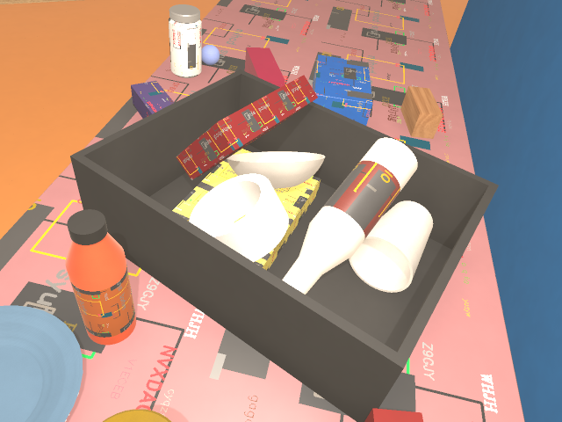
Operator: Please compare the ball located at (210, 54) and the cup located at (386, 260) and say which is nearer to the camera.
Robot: That would be the cup.
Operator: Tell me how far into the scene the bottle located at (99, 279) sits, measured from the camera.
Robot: It's about 395mm away.
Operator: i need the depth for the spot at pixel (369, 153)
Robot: The camera is 533mm from the spot at pixel (369, 153).
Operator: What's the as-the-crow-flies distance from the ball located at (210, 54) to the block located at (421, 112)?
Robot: About 432mm apart.
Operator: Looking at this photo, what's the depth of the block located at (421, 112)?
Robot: Approximately 797mm.
